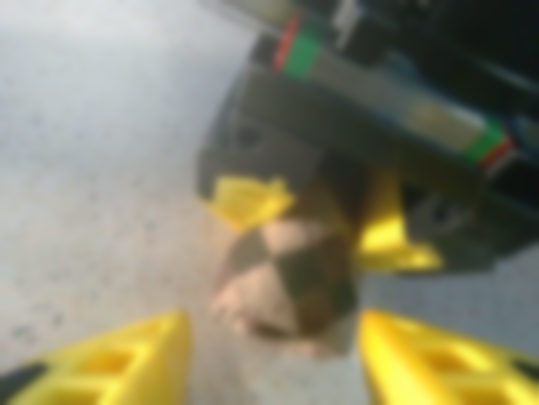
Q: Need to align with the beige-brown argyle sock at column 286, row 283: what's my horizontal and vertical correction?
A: 3 millimetres to the right and 10 millimetres up
